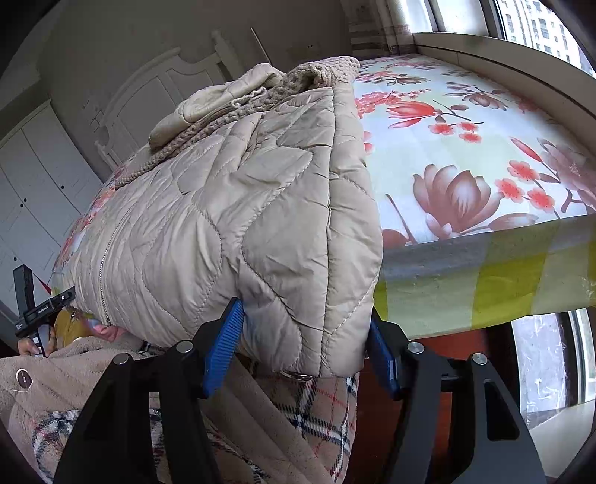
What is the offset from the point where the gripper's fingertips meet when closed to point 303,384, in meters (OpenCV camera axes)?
(0.001, 0.096, 0.061)

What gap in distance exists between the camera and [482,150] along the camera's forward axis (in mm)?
102

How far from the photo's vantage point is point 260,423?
0.14 m

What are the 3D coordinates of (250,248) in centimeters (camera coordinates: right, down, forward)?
(-2.2, 0.1, 10.1)

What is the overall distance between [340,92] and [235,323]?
0.680 ft

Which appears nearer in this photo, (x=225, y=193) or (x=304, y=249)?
(x=304, y=249)

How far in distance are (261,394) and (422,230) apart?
0.563ft

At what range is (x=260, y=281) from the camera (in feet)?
0.31

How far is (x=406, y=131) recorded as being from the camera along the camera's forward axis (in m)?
0.14

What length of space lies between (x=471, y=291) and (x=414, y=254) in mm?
41

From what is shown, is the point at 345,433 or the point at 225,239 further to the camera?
the point at 345,433

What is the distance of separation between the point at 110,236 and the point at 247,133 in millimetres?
210

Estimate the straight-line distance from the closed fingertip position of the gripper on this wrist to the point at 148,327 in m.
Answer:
0.12

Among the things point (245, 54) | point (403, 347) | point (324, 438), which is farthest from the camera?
point (245, 54)

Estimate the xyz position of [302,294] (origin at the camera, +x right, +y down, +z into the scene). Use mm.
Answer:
(1, 18, 85)

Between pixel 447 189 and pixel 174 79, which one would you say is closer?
pixel 447 189

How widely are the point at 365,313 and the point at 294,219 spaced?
0.05 m

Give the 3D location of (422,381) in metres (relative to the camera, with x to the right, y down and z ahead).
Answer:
(0.035, 0.039, 0.051)

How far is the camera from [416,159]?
0.12 m

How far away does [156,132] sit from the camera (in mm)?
293

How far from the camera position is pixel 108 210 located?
0.972 ft

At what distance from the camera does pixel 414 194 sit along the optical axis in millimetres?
103

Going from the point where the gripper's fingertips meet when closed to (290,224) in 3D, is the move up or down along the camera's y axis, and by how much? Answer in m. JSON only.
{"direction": "up", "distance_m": 0.046}

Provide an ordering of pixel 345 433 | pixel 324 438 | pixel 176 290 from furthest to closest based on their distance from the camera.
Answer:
pixel 345 433
pixel 324 438
pixel 176 290

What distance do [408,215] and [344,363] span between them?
7.1 cm

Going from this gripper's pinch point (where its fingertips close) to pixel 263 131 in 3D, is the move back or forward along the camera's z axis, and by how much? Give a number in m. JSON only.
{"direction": "forward", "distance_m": 0.038}

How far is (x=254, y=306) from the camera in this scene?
0.10 metres
